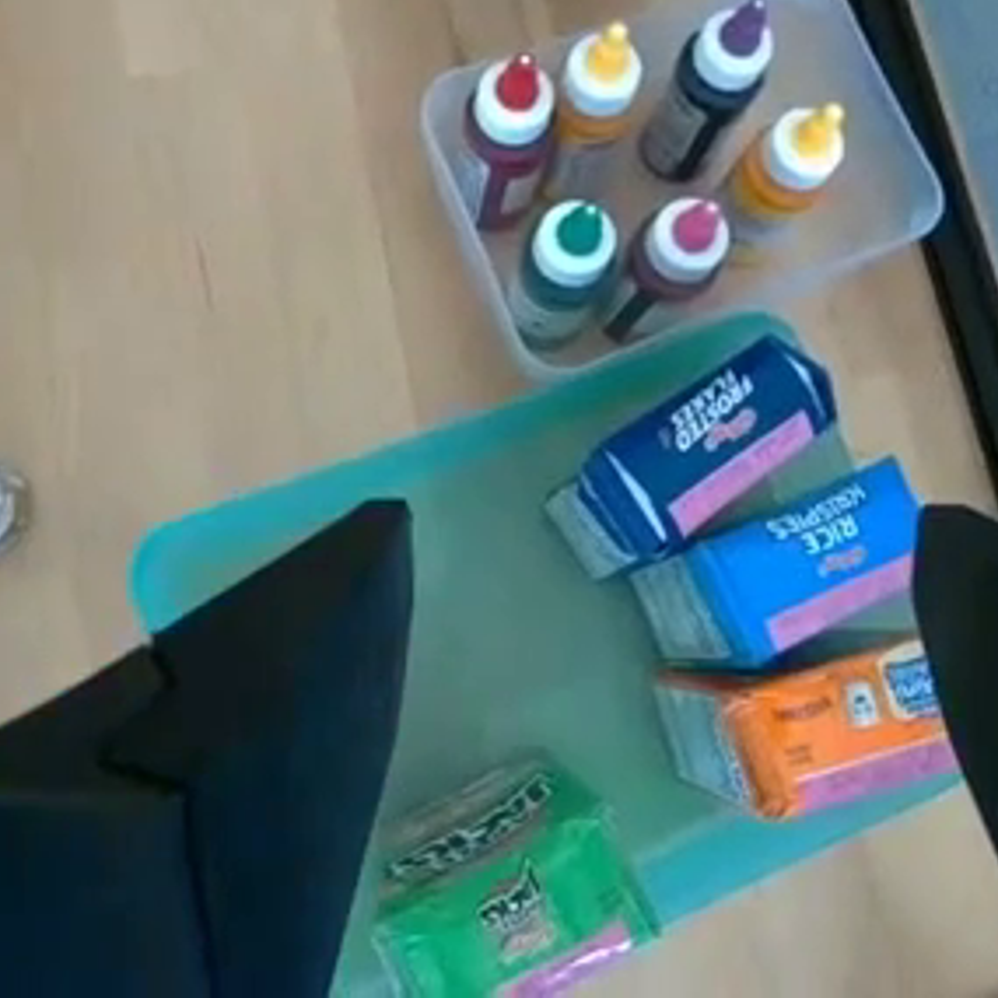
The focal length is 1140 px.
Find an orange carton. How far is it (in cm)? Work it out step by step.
Position in the image: (821, 730)
Endpoints: (796, 670), (819, 811)
Size in the image = √((819 − 796)² + (811 − 670)²) = 143 px
Actual size ≈ 4.1 cm
Depth = focal length × actual size / size in the image = 1140 × 4.1 / 143 = 32.7 cm
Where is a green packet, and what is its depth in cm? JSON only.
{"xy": [484, 866], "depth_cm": 32.0}
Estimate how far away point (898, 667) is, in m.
0.343
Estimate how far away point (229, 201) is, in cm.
47.7
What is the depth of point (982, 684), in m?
0.092
